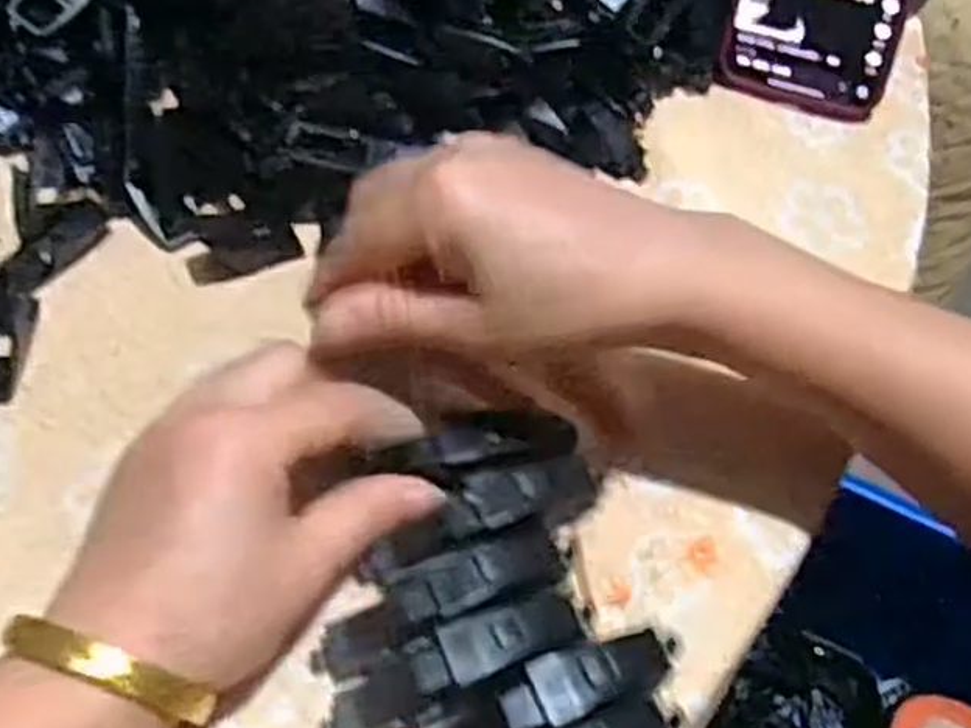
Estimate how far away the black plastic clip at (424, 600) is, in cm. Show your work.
Edges: (312, 657), (555, 544)
Actual span ≈ 8.0 cm
Apparent span = √((555 − 312)² + (657 − 544)²) = 268 px
Focal length ≈ 1030 px
Depth = focal length × actual span ÷ apparent span = 1030 × 8.0 ÷ 268 = 30.7 cm
